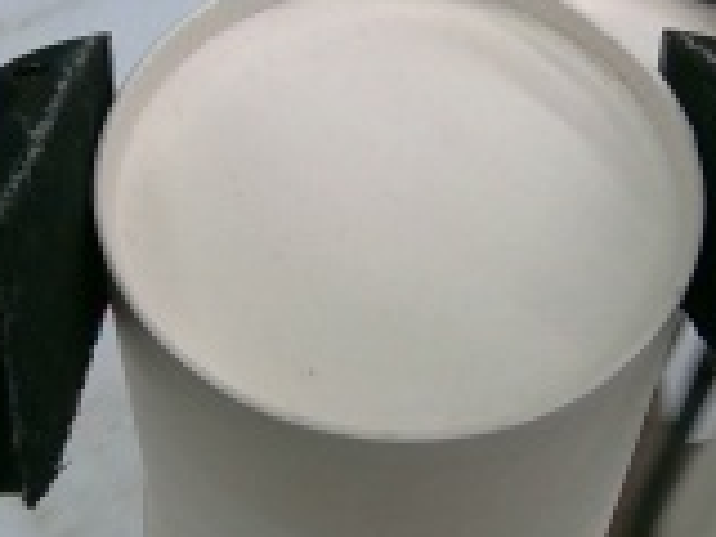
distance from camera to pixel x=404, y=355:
3.3 inches.
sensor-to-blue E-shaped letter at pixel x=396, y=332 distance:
Blue E-shaped letter not visible.
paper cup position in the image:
x=378, y=364
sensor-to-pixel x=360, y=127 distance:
3.8 inches.
